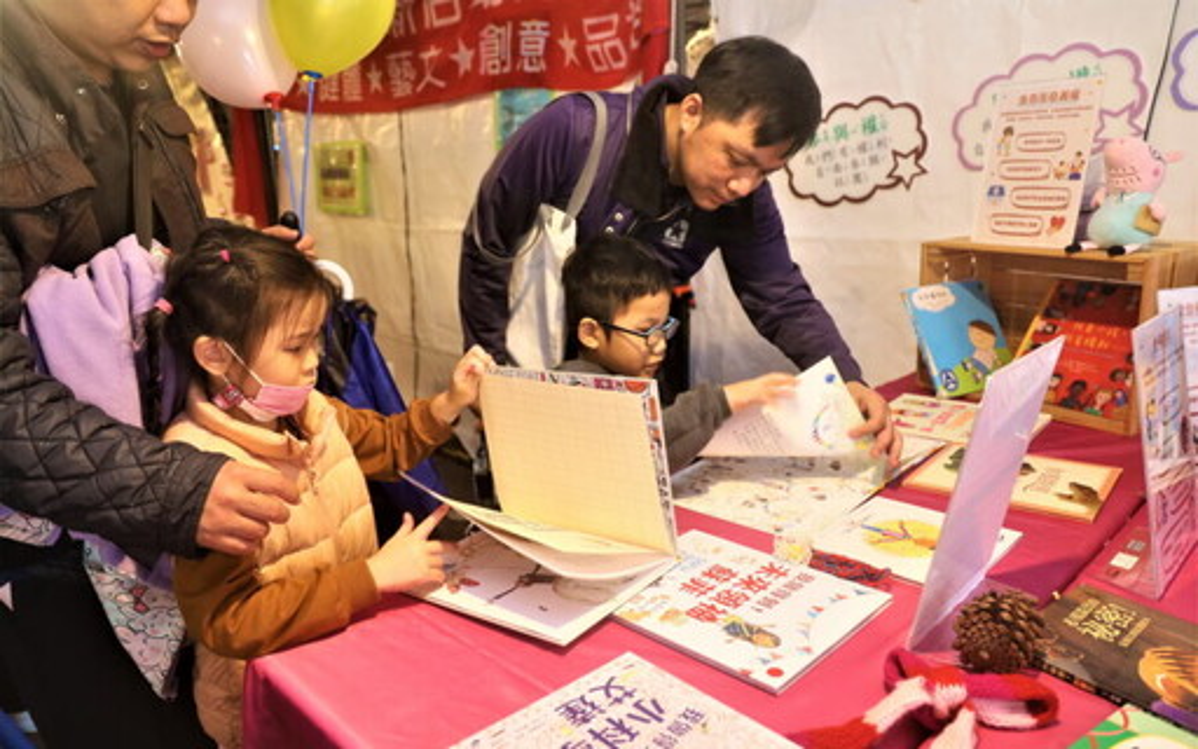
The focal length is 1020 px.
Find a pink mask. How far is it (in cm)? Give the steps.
Pixel: (265, 396)
Endpoints: (216, 394), (305, 401)
Size in pixels = sqrt((305 - 216)^2 + (401 - 394)^2) = 89 px
Real size: about 9.6 cm
Depth = focal length * real size / size in pixels = 1020 * 9.6 / 89 = 110.0 cm
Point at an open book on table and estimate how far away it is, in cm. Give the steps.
Pixel: (565, 504)
Endpoints: (527, 633), (602, 375)
Size in pixels = sqrt((602 - 527)^2 + (633 - 375)^2) = 269 px
Real size: about 28.3 cm
Depth = focal length * real size / size in pixels = 1020 * 28.3 / 269 = 107.3 cm
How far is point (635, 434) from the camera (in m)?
1.035
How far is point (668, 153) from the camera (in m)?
1.532
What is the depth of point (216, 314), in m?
1.076
